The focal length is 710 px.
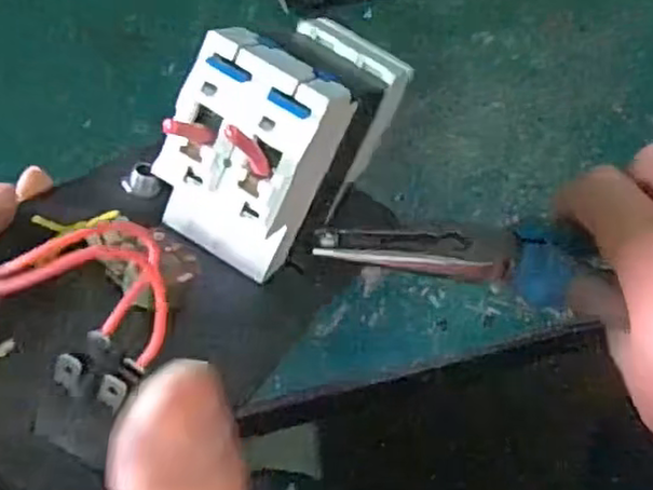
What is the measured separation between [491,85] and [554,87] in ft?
0.109

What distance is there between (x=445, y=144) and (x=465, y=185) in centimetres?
2.6

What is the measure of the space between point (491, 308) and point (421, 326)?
0.032 m

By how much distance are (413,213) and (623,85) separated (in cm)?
13.2

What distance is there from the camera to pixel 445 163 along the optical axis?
349mm

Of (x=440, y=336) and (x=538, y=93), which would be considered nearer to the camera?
(x=440, y=336)

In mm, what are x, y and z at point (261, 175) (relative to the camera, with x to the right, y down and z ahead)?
(-15, -18, 184)

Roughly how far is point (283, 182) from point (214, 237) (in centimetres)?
4.2

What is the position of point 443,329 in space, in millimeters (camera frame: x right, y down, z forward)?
(53, 36, 315)

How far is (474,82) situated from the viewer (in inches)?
14.37

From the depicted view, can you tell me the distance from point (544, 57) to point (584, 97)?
33mm

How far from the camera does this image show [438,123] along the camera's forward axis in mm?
358

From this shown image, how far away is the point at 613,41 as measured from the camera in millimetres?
362

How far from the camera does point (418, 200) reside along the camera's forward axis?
1.123ft

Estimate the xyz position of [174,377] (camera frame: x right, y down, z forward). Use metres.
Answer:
(-0.023, 0.020, 0.123)

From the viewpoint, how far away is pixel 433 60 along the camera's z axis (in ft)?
1.229

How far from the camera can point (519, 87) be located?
1.177 ft

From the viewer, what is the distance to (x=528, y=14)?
0.378 m

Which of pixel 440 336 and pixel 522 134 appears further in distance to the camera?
pixel 522 134

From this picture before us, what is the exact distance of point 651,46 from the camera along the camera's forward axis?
0.355 m
